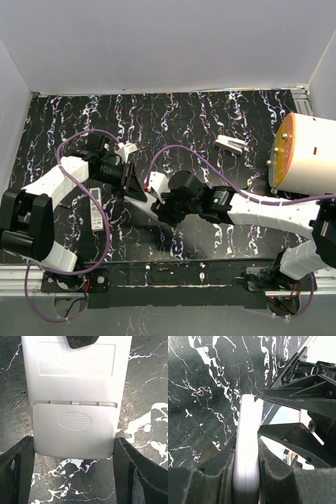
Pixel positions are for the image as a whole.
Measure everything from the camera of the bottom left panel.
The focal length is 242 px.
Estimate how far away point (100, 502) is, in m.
0.243
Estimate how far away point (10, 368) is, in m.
0.232
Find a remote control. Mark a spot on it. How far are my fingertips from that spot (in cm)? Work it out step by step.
Where the fingertips would meet: pixel (73, 442), depth: about 14.9 cm
Remote control: pixel (73, 383), depth: about 12.3 cm
Ahead = object depth - fingertip depth = 12.3 - 14.9 = -2.6 cm
Right of the fingertips: about 0.1 cm
Down from the fingertips: about -3.3 cm
Distance = sqrt(ahead^2 + right^2 + down^2) = sqrt((-2.6)^2 + 0.1^2 + (-3.3)^2) = 4.2 cm
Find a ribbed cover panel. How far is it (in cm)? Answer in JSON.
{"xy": [73, 428], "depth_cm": 13.8}
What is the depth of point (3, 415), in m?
0.235
